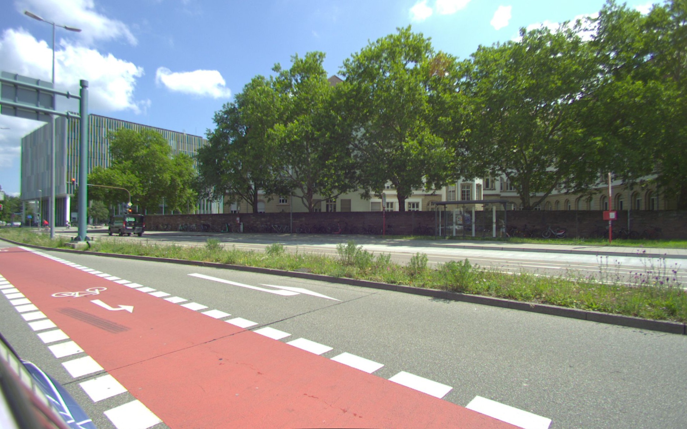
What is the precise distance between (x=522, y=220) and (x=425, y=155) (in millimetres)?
11133

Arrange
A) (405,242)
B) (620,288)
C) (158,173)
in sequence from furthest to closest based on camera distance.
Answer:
1. (158,173)
2. (405,242)
3. (620,288)

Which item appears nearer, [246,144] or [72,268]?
[72,268]

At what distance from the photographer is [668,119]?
79.9ft

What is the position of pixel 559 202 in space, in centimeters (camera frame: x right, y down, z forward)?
(3732, -180, 6027)

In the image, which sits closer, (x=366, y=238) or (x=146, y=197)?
(x=366, y=238)

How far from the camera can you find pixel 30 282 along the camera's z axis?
8.25 metres

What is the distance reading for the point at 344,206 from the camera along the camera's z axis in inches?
1887

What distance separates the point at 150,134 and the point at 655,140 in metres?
61.0

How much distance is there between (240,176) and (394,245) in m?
24.0

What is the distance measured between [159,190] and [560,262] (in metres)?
53.9

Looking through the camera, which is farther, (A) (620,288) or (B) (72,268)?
(B) (72,268)

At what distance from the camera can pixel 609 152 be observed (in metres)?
23.1

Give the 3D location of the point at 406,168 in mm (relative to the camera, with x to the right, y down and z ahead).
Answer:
(5350, -3417, 28003)

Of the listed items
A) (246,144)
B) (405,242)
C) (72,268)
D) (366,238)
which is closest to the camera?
(72,268)

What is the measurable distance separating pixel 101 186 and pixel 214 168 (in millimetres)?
25214

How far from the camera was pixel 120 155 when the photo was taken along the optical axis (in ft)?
189

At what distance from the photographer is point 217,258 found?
1100 cm

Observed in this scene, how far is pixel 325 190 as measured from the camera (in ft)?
140

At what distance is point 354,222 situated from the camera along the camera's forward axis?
116 ft

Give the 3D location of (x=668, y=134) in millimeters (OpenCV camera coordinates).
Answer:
(21986, -5075, 23770)

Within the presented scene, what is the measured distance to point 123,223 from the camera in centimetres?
3559

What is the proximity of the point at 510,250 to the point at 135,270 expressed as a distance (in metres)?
16.5
